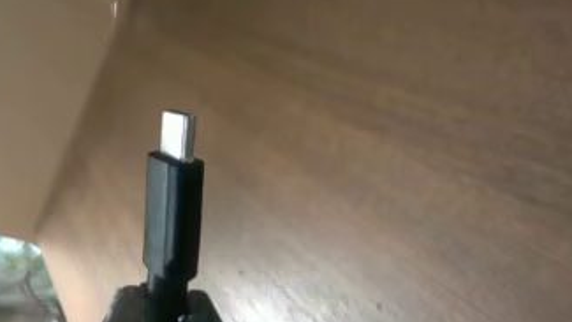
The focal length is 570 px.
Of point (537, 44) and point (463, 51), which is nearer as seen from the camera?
point (537, 44)

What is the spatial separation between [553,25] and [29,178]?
0.740 meters

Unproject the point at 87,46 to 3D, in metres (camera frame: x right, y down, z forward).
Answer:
(-0.296, -0.170, 0.807)

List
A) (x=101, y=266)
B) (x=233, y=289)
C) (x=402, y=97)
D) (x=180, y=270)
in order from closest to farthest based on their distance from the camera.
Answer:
(x=180, y=270) < (x=402, y=97) < (x=233, y=289) < (x=101, y=266)

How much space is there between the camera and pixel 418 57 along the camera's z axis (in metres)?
0.396

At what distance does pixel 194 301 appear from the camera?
86 mm

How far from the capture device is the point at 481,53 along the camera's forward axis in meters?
0.363

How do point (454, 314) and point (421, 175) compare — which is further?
point (421, 175)

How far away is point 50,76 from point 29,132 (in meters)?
0.092

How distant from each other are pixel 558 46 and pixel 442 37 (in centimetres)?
7.3

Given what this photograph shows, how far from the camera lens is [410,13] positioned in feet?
1.339

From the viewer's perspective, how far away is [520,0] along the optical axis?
35.2 cm

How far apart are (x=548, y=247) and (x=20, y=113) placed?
28.00 inches

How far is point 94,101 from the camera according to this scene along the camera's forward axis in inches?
32.15

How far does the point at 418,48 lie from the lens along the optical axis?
39.8cm

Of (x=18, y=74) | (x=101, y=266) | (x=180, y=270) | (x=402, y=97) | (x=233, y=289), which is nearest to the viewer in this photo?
(x=180, y=270)

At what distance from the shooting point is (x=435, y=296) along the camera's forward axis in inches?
13.72

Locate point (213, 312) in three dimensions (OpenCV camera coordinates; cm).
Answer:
(-1.1, 2.2, 8.4)

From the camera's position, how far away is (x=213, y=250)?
1.670 ft

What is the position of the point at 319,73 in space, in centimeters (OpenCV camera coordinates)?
(2.5, -7.0, 46.4)

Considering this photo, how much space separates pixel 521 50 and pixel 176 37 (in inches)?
16.50

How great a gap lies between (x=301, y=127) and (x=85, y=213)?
1.312ft

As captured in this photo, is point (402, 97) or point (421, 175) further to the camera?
point (402, 97)
